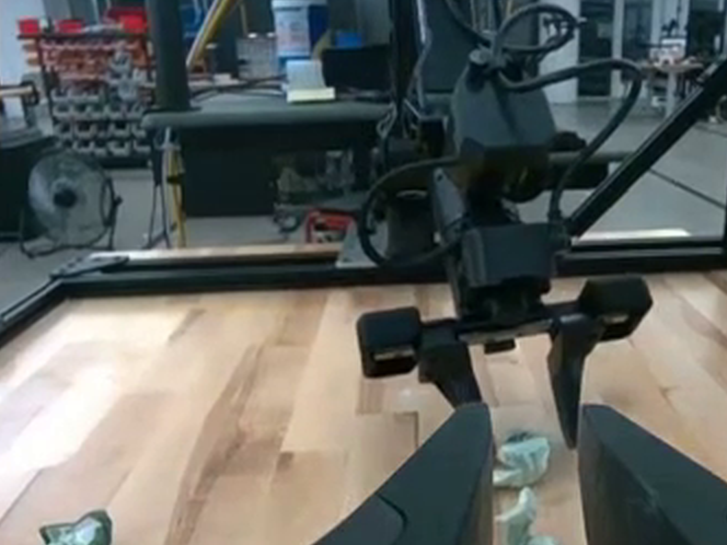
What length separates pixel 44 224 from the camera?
141.54 inches

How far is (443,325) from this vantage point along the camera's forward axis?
42.0 centimetres

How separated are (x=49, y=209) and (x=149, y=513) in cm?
348.7

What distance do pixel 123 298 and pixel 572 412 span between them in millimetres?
503

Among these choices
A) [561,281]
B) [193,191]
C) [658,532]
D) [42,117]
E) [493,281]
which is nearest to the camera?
[658,532]

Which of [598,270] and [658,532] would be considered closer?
[658,532]

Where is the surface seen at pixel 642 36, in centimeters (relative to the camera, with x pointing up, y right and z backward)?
(133.8, 157.6, -387.4)

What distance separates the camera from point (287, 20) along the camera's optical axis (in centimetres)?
142.5

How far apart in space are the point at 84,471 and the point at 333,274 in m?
0.349

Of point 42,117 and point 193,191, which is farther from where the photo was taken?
point 42,117

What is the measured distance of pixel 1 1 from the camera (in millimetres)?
4246

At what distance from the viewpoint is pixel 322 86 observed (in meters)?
1.315

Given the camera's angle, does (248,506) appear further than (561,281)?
No

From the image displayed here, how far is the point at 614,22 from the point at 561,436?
3935 millimetres

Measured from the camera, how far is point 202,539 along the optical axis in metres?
0.380

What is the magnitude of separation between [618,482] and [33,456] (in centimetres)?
47.6

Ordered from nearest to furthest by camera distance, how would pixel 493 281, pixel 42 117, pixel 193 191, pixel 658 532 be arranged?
1. pixel 658 532
2. pixel 493 281
3. pixel 193 191
4. pixel 42 117

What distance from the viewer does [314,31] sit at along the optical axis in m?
1.417

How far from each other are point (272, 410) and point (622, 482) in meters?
0.447

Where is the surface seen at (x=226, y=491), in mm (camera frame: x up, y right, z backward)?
(-127, -77, -419)

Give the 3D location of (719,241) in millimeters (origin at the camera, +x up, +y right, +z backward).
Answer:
(35, 395, -741)

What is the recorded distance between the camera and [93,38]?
4091 mm

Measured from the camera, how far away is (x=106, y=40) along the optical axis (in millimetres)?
4106
